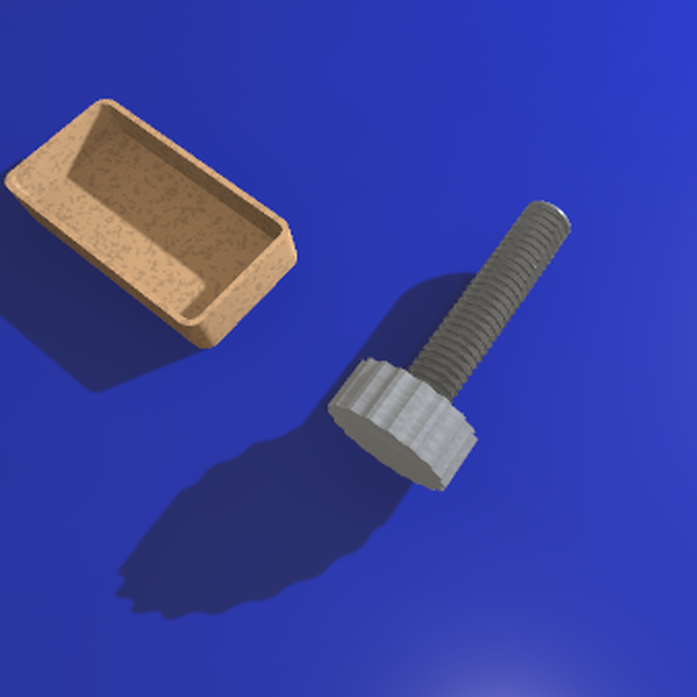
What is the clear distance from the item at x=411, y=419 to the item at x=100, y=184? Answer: 5.8 cm
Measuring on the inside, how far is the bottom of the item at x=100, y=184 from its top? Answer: 1.8 cm
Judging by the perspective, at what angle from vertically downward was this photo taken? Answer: 24°
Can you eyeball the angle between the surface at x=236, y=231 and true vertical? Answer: 90°
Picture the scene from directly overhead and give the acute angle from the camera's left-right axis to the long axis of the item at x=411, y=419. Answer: 54°
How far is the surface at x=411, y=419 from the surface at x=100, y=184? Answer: 18.5 cm
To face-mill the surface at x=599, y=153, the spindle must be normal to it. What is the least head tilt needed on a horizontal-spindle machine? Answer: 90°
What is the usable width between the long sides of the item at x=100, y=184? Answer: 5.1 cm
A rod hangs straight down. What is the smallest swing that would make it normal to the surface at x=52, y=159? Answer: 89°
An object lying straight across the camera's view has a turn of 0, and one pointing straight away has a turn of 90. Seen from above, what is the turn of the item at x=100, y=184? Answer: 40°
